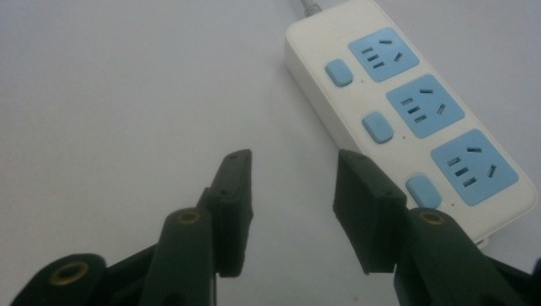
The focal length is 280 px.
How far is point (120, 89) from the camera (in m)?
0.206
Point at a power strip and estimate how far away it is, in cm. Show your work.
Location: (394, 116)
Edges: (308, 18), (494, 230)
Size in the image = √((494 - 308)² + (230 - 18)²) = 282 px
Physical size ≈ 16.4 cm
Distance = focal length · physical size / size in the image = 280 · 16.4 / 282 = 16.3 cm
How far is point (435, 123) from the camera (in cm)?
15.6
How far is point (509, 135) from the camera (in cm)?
18.6
